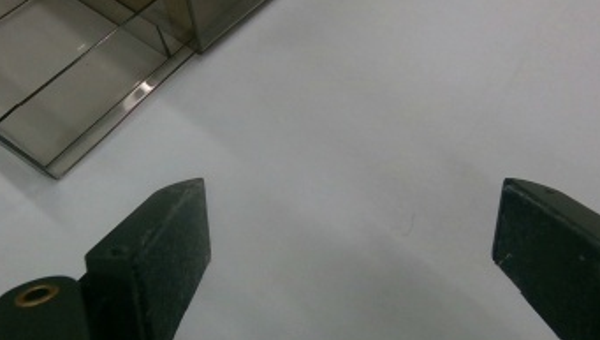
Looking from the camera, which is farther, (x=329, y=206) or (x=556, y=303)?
(x=329, y=206)

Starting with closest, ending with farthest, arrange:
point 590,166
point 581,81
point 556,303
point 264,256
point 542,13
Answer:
point 556,303 < point 264,256 < point 590,166 < point 581,81 < point 542,13

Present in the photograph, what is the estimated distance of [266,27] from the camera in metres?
0.180

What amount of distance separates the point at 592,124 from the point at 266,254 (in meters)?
0.153

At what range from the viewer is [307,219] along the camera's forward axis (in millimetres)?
138

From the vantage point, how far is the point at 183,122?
0.506 feet

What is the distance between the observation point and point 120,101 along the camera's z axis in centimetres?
15.6

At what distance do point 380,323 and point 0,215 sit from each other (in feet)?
0.436

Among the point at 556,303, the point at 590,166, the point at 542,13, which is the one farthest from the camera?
the point at 542,13

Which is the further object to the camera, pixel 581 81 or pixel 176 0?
pixel 581 81

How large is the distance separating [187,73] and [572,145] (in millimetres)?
167

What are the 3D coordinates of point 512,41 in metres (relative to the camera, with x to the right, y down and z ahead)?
(0.105, -0.063, 0.184)

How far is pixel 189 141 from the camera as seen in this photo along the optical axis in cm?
15.0

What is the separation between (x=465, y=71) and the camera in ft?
0.569

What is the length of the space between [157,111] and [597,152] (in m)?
0.185

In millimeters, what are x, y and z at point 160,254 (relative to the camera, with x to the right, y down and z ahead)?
(-25, 15, 70)

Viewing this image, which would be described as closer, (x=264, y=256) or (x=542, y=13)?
(x=264, y=256)

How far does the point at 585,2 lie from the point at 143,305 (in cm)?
25.3

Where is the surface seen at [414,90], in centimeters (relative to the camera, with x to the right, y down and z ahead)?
(5.1, -3.5, 16.7)

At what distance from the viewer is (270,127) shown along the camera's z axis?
0.508 ft

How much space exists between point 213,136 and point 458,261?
0.337 feet

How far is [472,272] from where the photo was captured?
0.131 metres

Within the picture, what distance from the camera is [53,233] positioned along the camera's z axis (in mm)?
132
